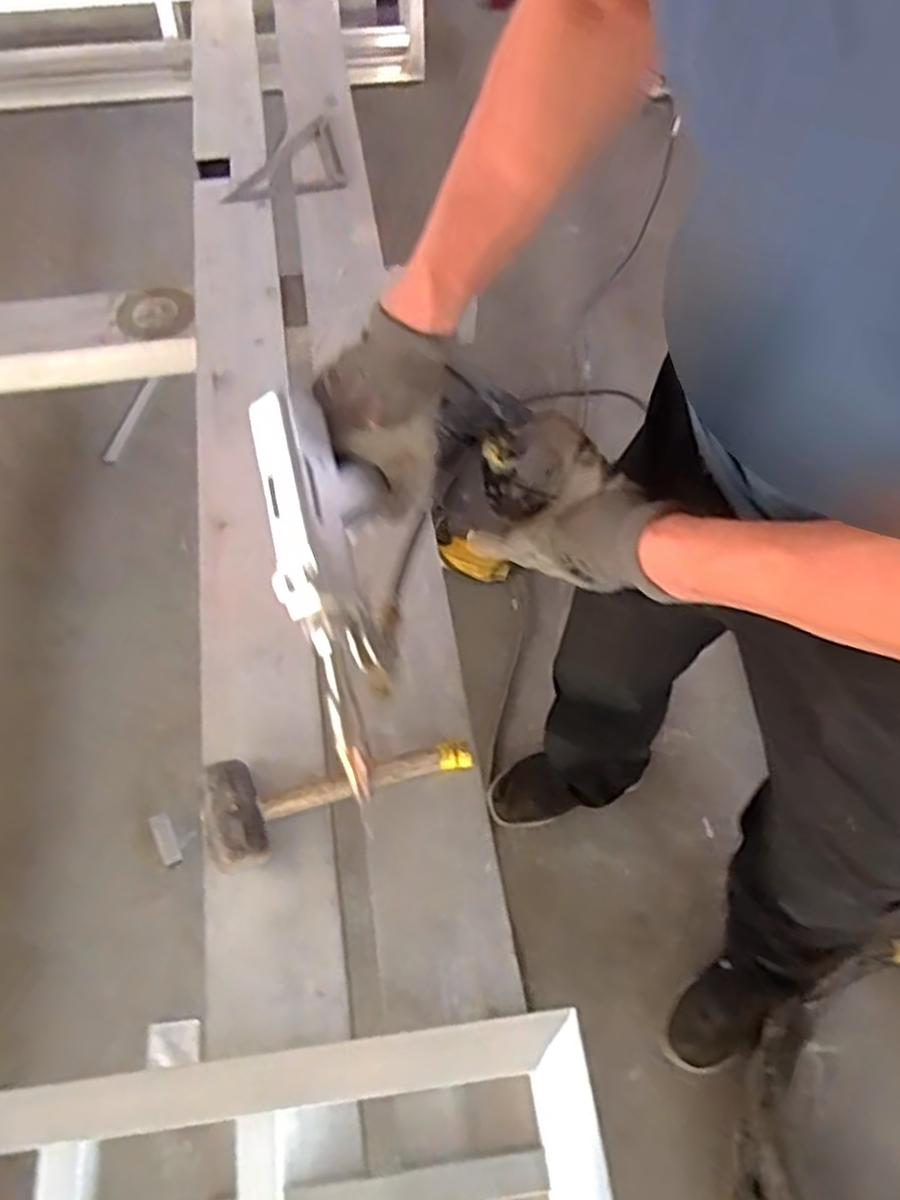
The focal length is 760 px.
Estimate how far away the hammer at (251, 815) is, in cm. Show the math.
Edge pixels: (201, 820), (471, 753)
Physical size across the line of sight ≈ 26.3 cm
Size in pixels = √((471 - 201)² + (820 - 753)²) = 278 px
Distance from the camera = focal length · physical size / size in pixels = 760 · 26.3 / 278 = 71.9 cm
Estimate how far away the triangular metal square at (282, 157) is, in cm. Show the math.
Edge pixels: (221, 199), (347, 178)
Physical size across the line of sight ≈ 21.0 cm
Size in pixels = √((347 - 221)² + (199 - 178)²) = 128 px
Distance from the camera = focal length · physical size / size in pixels = 760 · 21.0 / 128 = 124.7 cm
